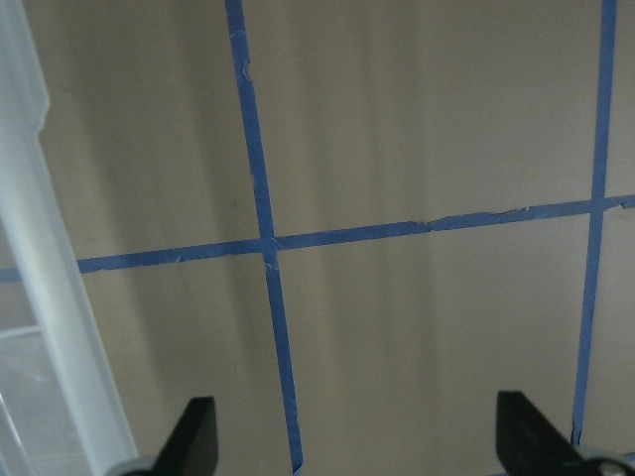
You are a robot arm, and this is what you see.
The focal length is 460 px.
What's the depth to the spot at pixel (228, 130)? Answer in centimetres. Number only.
29.6
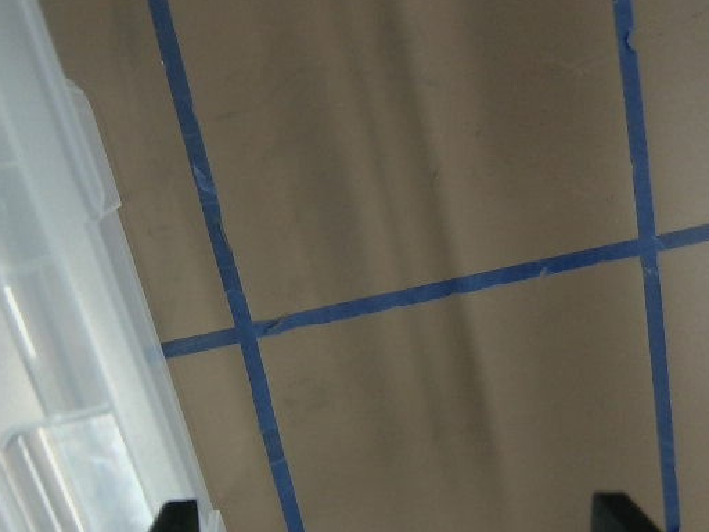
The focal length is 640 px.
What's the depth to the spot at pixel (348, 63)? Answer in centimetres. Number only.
34.1
